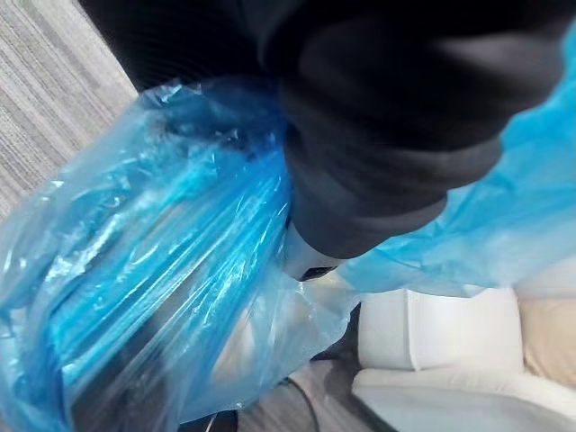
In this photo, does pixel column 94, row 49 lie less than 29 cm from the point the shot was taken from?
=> no
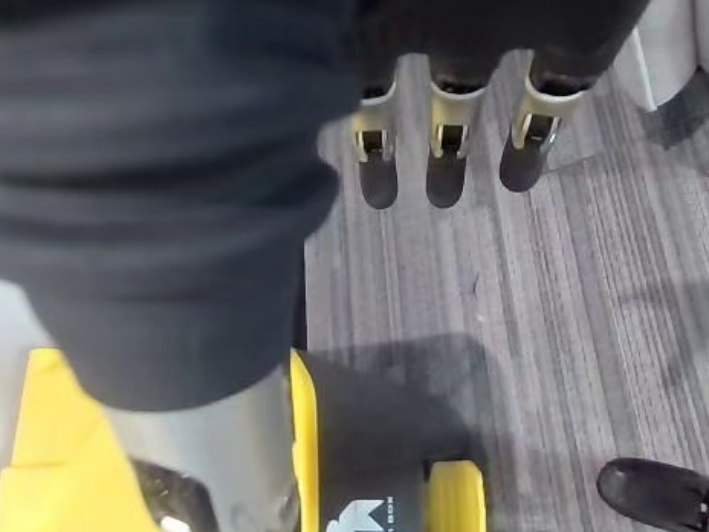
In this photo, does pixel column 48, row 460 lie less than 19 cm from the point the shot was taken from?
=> no
